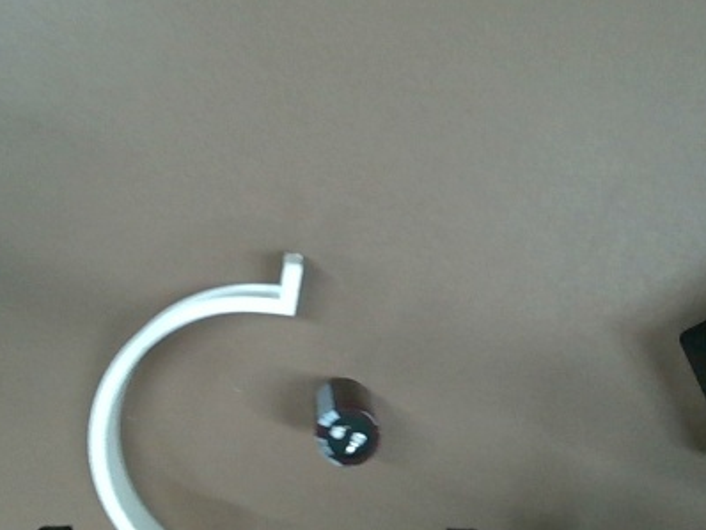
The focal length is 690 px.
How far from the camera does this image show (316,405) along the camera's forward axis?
0.333 m

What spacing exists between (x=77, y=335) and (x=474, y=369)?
20.4 cm

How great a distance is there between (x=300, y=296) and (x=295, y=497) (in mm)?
108

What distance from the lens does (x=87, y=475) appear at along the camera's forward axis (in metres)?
0.348

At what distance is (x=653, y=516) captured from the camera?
372mm

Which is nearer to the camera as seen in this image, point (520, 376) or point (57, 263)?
point (57, 263)

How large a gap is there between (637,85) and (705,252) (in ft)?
0.295

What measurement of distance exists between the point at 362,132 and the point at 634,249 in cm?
14.8

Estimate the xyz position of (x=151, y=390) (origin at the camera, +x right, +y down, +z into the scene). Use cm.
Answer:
(-10.4, 6.5, 34.4)

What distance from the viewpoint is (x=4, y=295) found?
1.097 feet

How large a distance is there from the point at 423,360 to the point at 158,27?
0.680 feet

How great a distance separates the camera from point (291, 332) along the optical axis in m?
0.346

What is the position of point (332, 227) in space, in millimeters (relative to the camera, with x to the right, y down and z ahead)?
(-11, -18, 342)

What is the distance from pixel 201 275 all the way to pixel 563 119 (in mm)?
192

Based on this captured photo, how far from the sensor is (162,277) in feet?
1.111

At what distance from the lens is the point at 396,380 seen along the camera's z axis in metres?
0.353

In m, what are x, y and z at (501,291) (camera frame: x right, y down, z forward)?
(0.074, 0.014, 0.352)

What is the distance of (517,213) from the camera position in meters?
0.348

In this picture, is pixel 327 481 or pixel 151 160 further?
pixel 327 481

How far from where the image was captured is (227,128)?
333 millimetres
